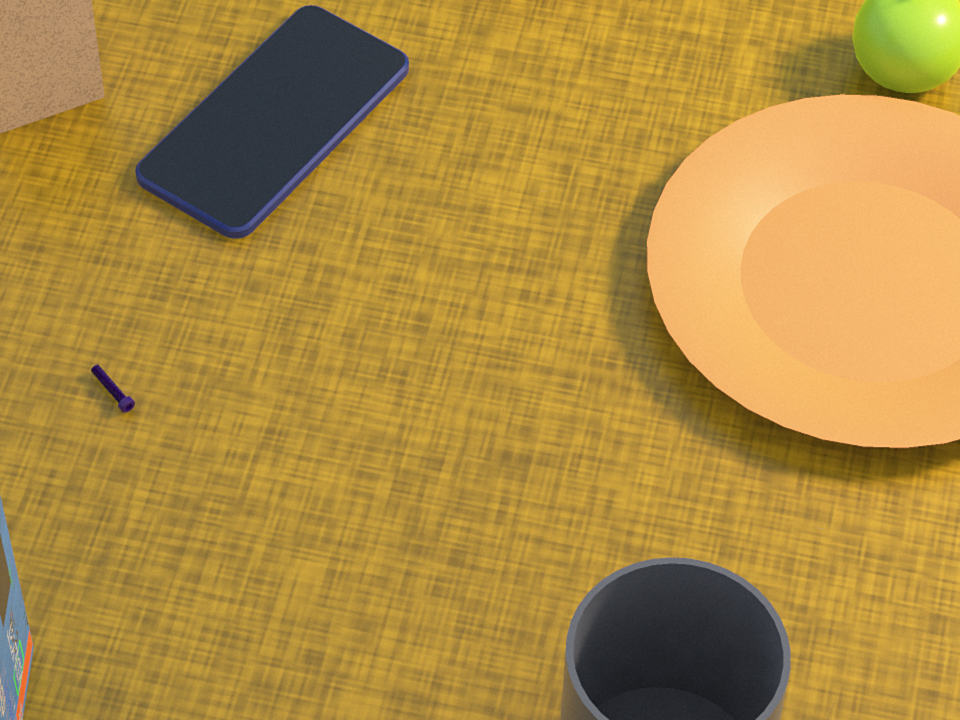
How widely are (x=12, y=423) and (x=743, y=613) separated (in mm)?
375

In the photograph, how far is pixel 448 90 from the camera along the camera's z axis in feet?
4.822

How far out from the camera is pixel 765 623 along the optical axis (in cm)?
116.8

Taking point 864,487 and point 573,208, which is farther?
point 573,208

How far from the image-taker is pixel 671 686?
1.254 metres

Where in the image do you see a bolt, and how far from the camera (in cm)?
(113, 389), 134.6 cm

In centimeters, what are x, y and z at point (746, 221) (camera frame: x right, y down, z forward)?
(13.3, -6.9, 141.3)

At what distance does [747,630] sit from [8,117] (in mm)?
493

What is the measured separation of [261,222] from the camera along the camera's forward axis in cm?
141.3

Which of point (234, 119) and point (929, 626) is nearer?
point (929, 626)

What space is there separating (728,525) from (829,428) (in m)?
0.067

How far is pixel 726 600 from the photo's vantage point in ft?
3.884

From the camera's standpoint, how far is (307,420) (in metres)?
1.344

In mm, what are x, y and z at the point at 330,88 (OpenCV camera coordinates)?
(-77, -140, 1458)

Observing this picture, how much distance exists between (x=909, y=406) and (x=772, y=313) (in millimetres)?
85

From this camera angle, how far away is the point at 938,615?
128.4cm

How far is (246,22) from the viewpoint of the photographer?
1.496m
